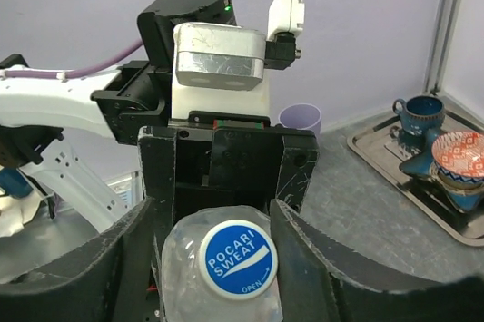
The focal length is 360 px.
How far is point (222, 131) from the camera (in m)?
0.206
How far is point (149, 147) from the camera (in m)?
0.196
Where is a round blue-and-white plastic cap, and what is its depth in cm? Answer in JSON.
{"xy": [238, 254], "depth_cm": 13.4}
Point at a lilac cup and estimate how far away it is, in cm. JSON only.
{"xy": [301, 117], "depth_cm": 76.0}
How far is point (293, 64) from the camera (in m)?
0.809
